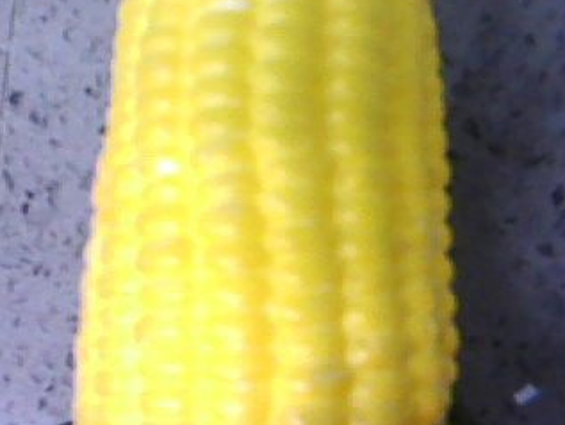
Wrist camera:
**Question:** How far does the spot at pixel (419, 174) lie from the point of view of this shot? Use inches.
**Answer:** 4.2

**Question:** Tell me the distance between the camera and the spot at pixel (401, 263). Use inches.
**Answer:** 4.0

**Question:** Between the spot at pixel (118, 295) and the spot at pixel (41, 338), which is at greater depth?
**Answer:** spot at pixel (41, 338)

